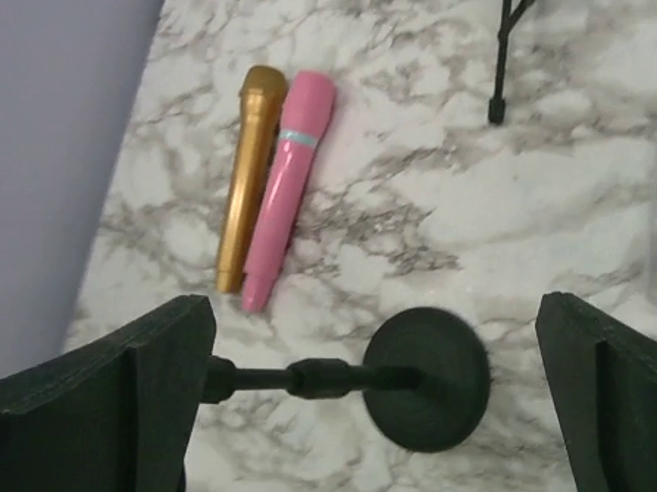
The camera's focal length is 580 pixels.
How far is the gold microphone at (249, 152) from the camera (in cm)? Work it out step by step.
Actual size ≈ 22.9 cm
Edges: (217, 290), (269, 67)
Size in the image = √((269 − 217)² + (290 − 67)²) = 229 px
Depth = focal length × actual size / size in the image = 580 × 22.9 / 229 = 58.0 cm
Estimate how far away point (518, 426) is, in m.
0.410
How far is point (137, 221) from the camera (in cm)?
70.1
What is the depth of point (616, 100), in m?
0.430
